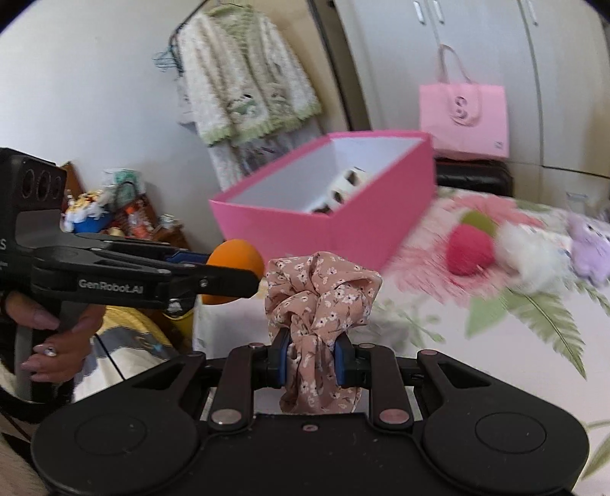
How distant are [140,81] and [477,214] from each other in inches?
64.42

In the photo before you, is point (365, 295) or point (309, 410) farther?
point (365, 295)

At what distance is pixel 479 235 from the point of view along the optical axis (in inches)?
10.38

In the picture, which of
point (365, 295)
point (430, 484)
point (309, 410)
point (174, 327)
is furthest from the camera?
point (174, 327)

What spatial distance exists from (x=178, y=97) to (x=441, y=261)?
1620mm

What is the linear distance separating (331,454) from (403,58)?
45.51 inches

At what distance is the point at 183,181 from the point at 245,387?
5.444ft

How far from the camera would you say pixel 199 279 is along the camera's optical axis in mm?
147

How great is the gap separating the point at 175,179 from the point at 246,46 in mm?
842

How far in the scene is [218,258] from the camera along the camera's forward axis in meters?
0.183

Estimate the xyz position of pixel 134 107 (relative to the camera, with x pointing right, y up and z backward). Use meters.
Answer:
(-0.927, 0.858, -1.102)

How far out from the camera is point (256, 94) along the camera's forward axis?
3.150 feet

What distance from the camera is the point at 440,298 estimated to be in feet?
0.870

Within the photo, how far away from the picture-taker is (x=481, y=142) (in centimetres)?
72.4

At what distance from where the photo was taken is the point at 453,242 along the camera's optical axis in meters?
0.279

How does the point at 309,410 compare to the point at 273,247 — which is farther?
the point at 273,247

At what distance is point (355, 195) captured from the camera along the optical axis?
0.816 feet

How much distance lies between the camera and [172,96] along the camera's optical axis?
4.054 ft

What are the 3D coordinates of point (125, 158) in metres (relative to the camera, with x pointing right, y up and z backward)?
(-0.963, 0.581, -1.174)

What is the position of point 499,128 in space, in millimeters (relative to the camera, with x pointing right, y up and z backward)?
(604, 447, -669)

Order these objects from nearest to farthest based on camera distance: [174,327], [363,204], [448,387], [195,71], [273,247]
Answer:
[448,387] → [363,204] → [273,247] → [195,71] → [174,327]

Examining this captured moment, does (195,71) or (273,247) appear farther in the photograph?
(195,71)

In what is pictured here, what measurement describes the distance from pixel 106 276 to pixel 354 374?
0.369 ft
